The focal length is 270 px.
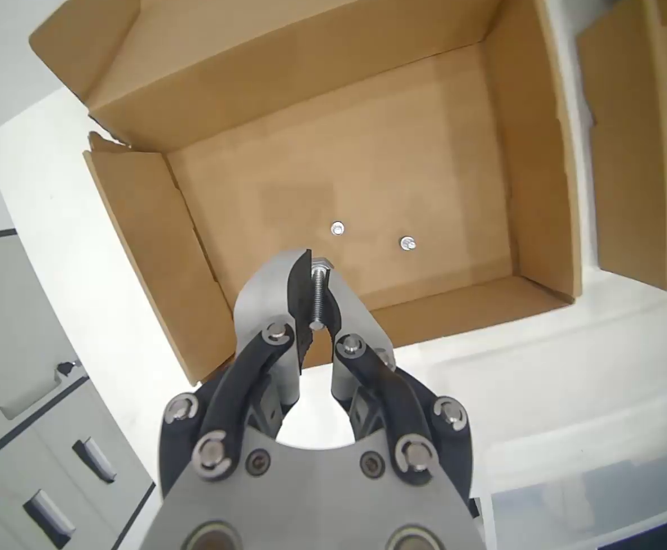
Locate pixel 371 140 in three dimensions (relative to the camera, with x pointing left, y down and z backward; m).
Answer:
(-0.033, -0.116, -0.234)

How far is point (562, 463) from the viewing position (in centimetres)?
32.9

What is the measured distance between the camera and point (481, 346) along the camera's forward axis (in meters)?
0.29

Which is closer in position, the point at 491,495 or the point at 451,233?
the point at 451,233

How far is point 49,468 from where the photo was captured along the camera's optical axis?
47.3 centimetres

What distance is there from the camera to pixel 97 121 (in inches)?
7.18

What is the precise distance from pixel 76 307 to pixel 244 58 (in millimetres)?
323

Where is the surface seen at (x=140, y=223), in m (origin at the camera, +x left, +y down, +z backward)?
(0.153, -0.041, -0.200)

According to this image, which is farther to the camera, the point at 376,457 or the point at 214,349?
the point at 214,349

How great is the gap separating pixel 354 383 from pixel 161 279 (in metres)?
0.19

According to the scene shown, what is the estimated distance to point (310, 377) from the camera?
29.8 centimetres

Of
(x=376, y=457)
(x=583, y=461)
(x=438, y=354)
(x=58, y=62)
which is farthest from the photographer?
(x=583, y=461)

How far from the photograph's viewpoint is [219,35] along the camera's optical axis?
0.561 feet

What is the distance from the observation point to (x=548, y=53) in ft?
0.52

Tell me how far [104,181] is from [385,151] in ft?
0.74

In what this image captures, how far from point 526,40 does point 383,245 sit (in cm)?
17.4

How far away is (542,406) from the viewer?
1.002ft
